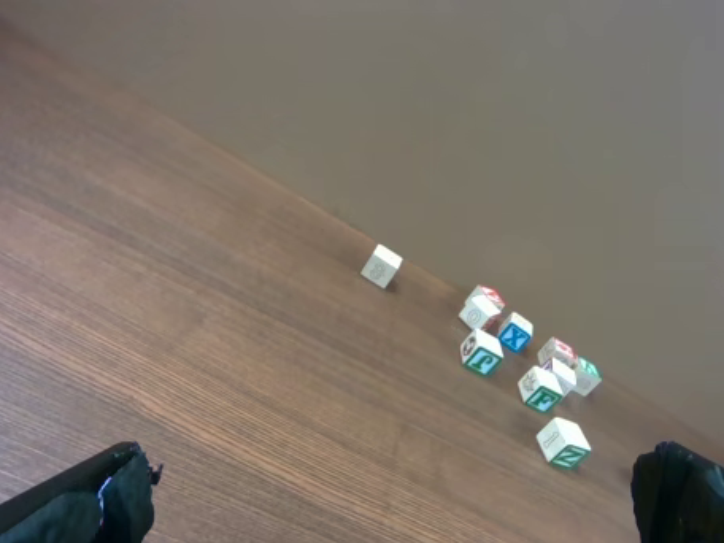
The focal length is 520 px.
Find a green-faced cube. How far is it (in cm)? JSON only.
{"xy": [564, 443], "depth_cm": 45.0}
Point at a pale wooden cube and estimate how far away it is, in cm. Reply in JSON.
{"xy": [539, 383], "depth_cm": 51.2}
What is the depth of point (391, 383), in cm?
42.6
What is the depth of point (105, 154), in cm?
46.2
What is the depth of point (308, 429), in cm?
33.8
